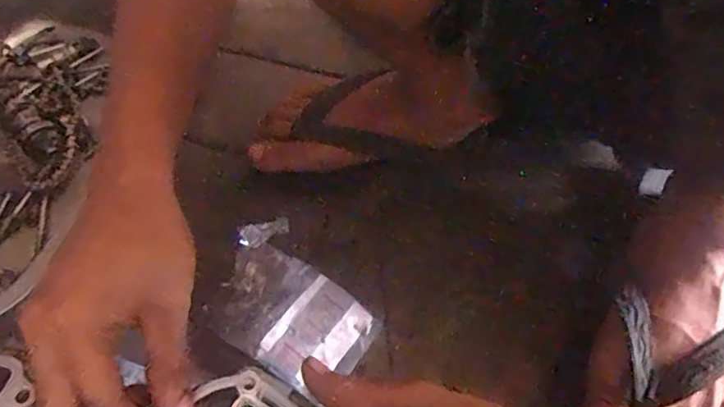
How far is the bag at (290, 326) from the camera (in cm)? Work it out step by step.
Opposite edges: (235, 253), (370, 345)
Actual size ~ 11.4 cm
Size in the image = sqrt((370 - 235)**2 + (345 - 253)**2) = 163 px
Focal length ~ 570 px
Distance from the camera = focal length * actual size / size in the image = 570 * 11.4 / 163 = 39.9 cm
